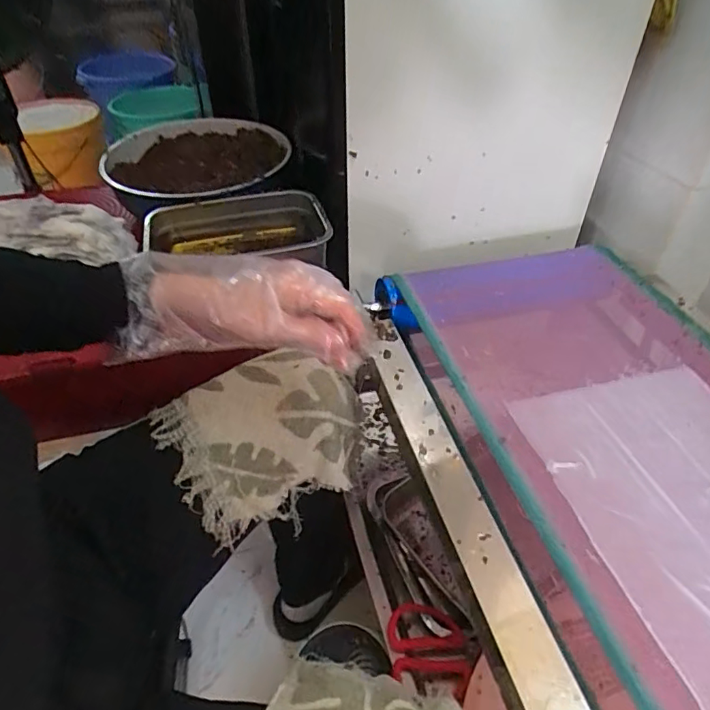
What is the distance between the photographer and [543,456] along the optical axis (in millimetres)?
434

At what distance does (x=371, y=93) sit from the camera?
2.049 feet

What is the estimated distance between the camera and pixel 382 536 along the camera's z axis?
625 mm

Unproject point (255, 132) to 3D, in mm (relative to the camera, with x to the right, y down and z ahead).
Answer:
(-152, -339, 786)

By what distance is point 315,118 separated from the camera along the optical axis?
24.24 inches

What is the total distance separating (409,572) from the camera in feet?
1.963

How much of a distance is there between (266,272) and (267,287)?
0.050 feet

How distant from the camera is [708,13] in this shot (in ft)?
1.868

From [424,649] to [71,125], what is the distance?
1.581m

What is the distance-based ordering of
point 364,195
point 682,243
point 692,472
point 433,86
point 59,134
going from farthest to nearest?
1. point 59,134
2. point 682,243
3. point 364,195
4. point 433,86
5. point 692,472

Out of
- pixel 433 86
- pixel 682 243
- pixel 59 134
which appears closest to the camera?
pixel 433 86

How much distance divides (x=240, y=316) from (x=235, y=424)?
16.9 centimetres

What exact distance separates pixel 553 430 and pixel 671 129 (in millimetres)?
456

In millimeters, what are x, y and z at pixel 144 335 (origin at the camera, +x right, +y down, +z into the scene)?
(-153, -14, 373)

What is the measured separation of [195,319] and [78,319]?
4.23 inches

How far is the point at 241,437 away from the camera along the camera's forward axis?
0.506 m

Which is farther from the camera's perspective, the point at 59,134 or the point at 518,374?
the point at 59,134

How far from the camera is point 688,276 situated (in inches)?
30.50

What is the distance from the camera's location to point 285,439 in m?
0.519

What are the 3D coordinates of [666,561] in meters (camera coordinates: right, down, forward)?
(0.224, 0.148, 0.371)

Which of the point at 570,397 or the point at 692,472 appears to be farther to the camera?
the point at 570,397

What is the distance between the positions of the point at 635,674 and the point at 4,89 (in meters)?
1.207

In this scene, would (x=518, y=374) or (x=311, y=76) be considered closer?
(x=311, y=76)
